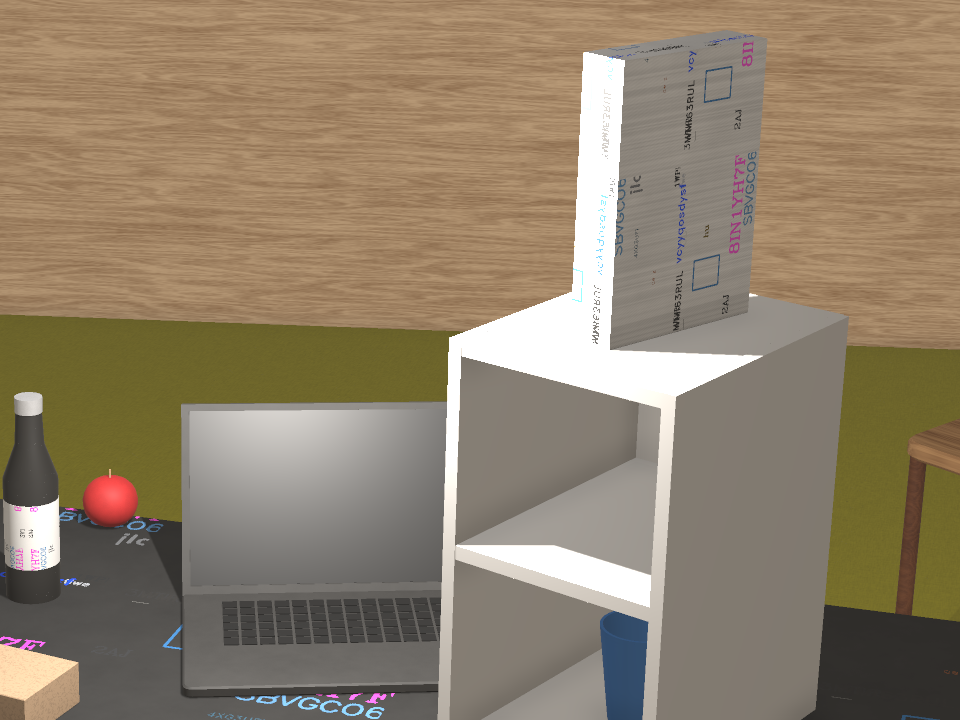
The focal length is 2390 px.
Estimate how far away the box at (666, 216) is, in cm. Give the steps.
Real size ~ 27.5 cm
Endpoints: (661, 335), (675, 38)
Size in the image = sqrt((675 - 661)**2 + (335 - 38)**2) = 297 px
Depth = focal length * real size / size in the image = 2390 * 27.5 / 297 = 221.3 cm
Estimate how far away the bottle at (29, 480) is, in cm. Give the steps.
Real size ~ 23.7 cm
Endpoints: (27, 392), (33, 603)
Size in the image = sqrt((33 - 27)**2 + (603 - 392)**2) = 211 px
Depth = focal length * real size / size in the image = 2390 * 23.7 / 211 = 268.5 cm
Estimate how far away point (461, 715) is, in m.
2.330
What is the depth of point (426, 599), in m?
2.636
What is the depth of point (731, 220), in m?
2.257
